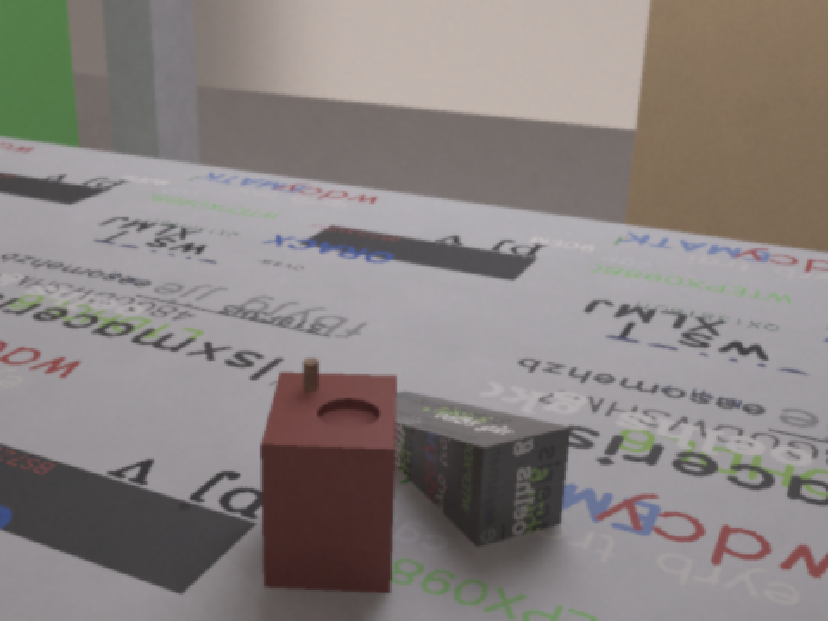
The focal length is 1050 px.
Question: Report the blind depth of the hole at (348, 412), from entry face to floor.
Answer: 4 millimetres.

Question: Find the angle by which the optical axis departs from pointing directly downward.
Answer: 68°.

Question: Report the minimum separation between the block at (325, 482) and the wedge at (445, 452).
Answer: 17 millimetres.

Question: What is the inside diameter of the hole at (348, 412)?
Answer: 25 millimetres.

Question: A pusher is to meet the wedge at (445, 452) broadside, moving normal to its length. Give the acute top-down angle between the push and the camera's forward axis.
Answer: 61°.

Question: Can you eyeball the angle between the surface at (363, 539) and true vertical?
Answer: 0°.

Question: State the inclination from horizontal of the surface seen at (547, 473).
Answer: 90°.

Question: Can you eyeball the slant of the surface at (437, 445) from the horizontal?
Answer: 90°.

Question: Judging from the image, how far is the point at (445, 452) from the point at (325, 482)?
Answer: 78 millimetres.

